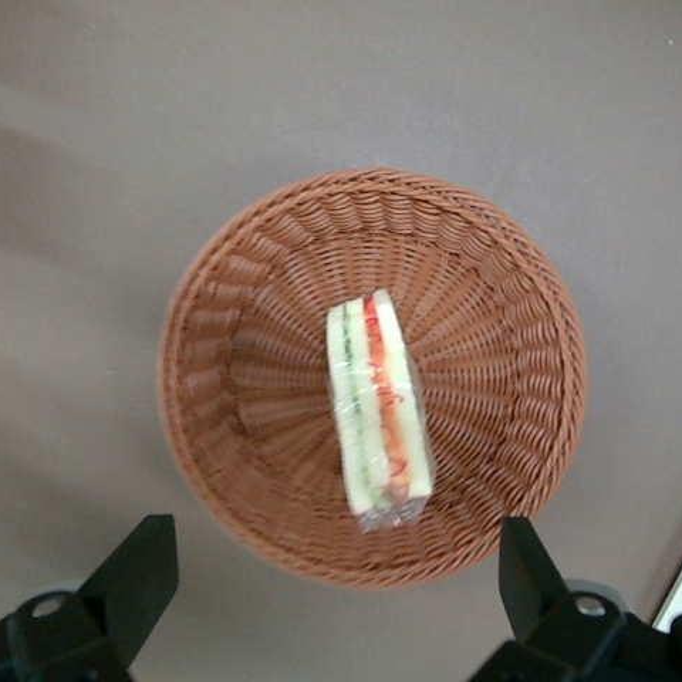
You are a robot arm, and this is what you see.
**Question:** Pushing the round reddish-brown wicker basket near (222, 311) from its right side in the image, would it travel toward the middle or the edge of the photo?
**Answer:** the edge

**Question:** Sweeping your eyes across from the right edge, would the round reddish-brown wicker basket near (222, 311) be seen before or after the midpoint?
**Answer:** after

